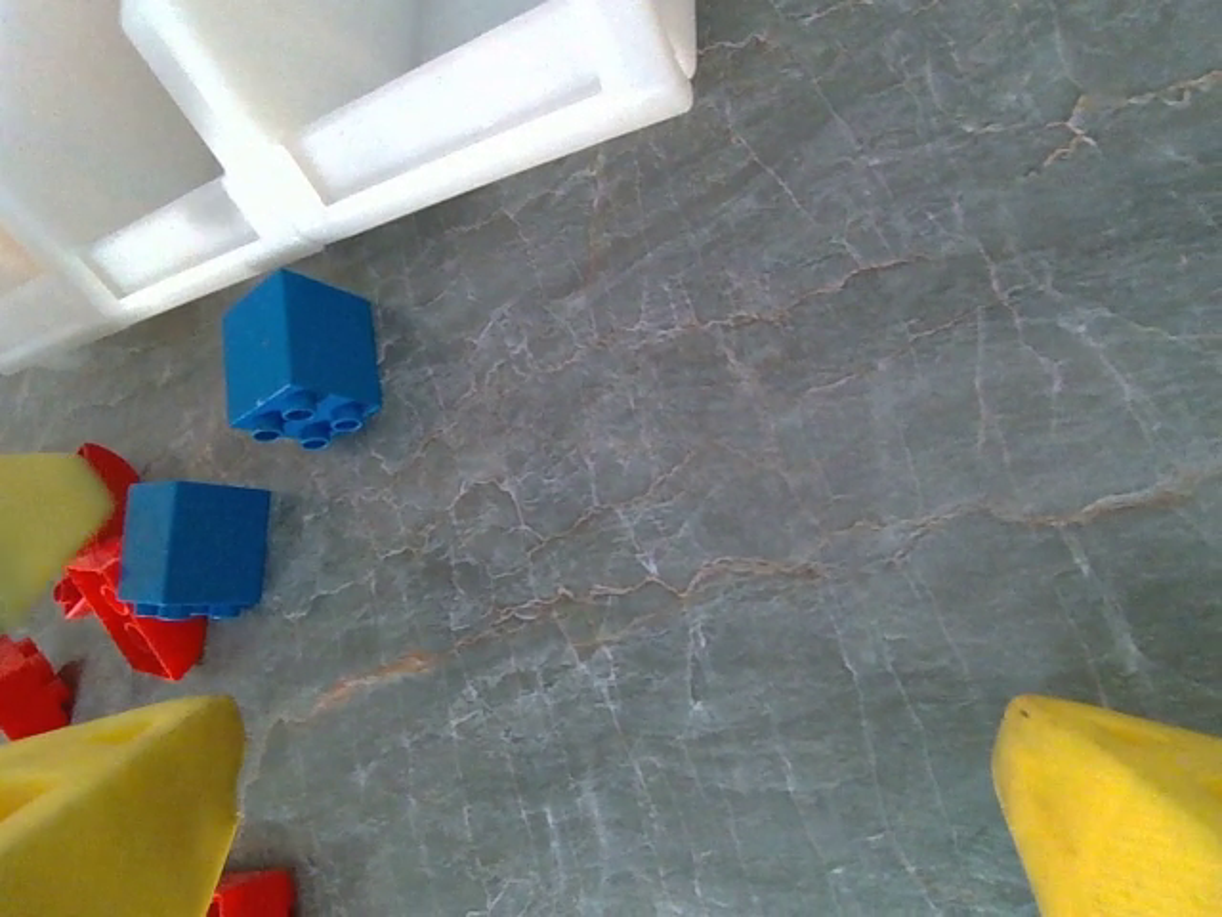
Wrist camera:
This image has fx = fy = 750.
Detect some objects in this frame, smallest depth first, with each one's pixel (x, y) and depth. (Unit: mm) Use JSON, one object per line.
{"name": "yellow toy block", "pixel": [52, 505], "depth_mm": 150}
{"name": "blue toy block", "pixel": [300, 356], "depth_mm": 209}
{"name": "blue toy block", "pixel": [189, 549], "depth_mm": 231}
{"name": "red toy block", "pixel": [159, 648], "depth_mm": 252}
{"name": "white plastic bin", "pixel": [157, 155], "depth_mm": 286}

